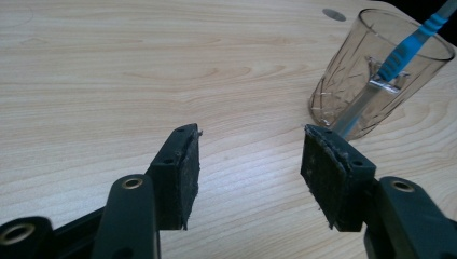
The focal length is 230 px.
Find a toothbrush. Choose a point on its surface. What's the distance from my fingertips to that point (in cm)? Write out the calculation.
Where the fingertips would meet: at (248, 145), depth ≈ 11.4 cm
Toothbrush: at (403, 52), depth ≈ 14.3 cm
Forward = object depth − fingertip depth = 14.3 − 11.4 = 2.9 cm
Right of the fingertips ≈ 9.9 cm
Down from the fingertips ≈ -5.5 cm
Distance = √(forward² + right² + down²) = √(2.9² + 9.9² + (-5.5)²) = 11.7 cm
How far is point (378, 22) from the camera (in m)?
0.219
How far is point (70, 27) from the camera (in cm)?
26.0
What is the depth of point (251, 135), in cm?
21.8
